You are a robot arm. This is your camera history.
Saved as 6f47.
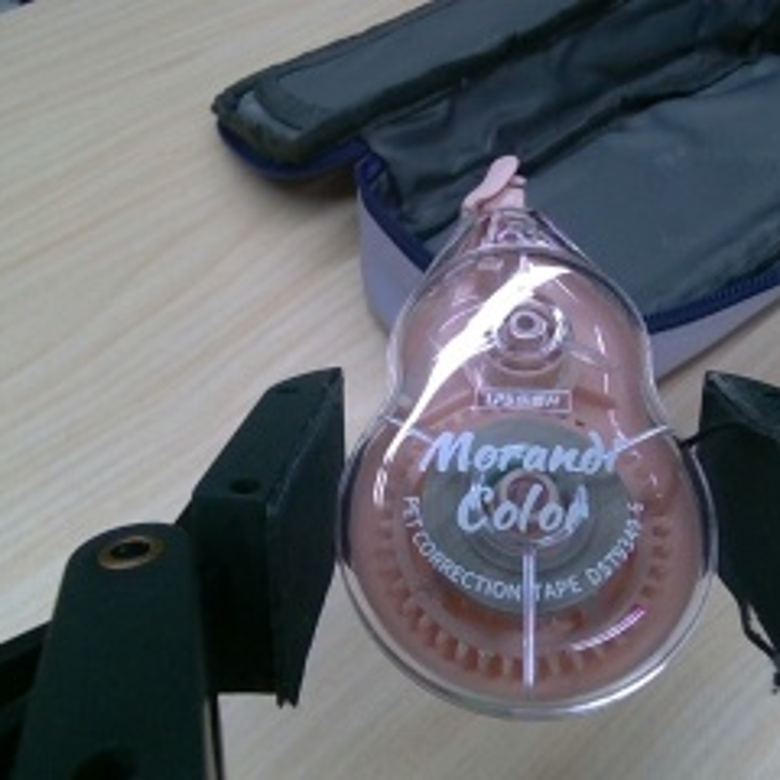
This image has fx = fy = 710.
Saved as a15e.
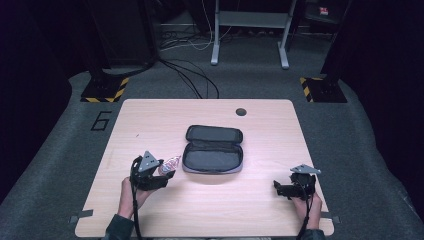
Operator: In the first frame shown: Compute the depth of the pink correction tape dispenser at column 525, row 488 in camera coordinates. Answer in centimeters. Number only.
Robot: 7.9
